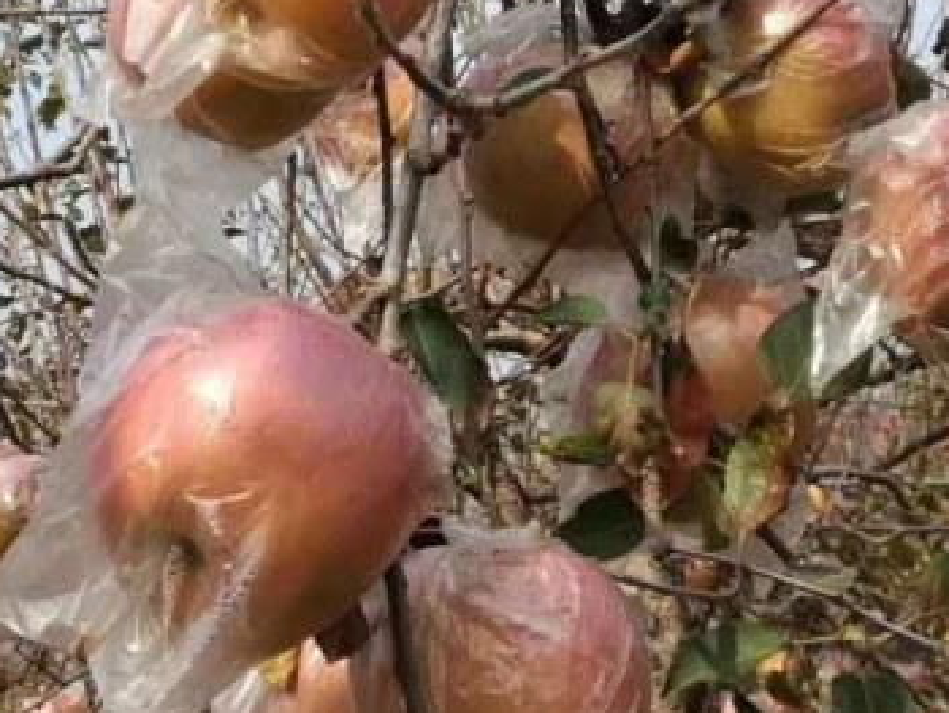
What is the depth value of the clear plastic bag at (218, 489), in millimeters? 678 mm
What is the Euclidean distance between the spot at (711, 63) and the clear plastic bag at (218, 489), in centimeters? 24.7 cm
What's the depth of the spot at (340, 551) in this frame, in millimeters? 686 mm
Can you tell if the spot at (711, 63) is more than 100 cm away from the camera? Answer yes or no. No
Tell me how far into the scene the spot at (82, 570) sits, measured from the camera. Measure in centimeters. 73.3 cm
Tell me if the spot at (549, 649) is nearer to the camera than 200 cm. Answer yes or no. Yes
